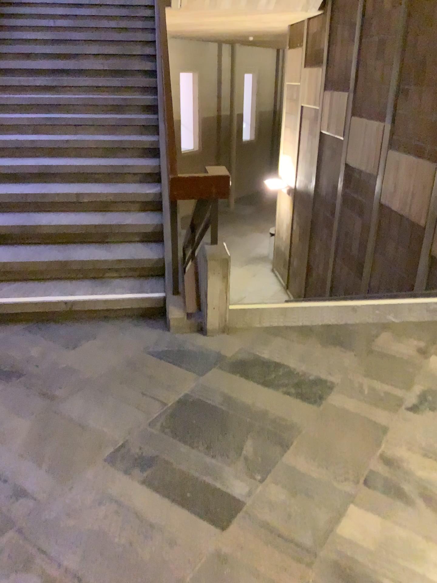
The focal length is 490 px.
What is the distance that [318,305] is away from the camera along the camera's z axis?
11.0ft

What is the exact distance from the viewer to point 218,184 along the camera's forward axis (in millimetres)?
2586

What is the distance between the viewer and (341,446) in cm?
204

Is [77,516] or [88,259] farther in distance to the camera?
[88,259]

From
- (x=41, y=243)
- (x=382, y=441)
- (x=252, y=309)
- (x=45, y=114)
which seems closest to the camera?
(x=382, y=441)

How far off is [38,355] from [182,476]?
1224 mm

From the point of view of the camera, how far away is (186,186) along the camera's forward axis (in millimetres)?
2602

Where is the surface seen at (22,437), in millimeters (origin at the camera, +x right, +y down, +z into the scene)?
(-830, 647, 2076)

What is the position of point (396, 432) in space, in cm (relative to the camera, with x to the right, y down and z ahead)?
(78, 64, 213)

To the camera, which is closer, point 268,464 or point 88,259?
point 268,464

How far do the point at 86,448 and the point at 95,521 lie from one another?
0.38 m

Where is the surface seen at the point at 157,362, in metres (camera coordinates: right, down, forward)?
(-0.33, 0.42, 2.63)

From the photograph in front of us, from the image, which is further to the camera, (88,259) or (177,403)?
(88,259)

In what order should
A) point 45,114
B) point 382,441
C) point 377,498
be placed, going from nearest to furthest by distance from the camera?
point 377,498
point 382,441
point 45,114

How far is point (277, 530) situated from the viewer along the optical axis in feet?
5.43

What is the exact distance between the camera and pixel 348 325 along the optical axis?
121 inches

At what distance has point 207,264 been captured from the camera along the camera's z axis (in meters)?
2.74

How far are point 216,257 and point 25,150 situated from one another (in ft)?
7.84

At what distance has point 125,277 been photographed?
330 centimetres

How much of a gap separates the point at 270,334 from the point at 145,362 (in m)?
0.79

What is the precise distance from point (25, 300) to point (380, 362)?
2.13 metres

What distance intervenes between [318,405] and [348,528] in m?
0.68

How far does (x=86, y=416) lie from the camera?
7.21 ft
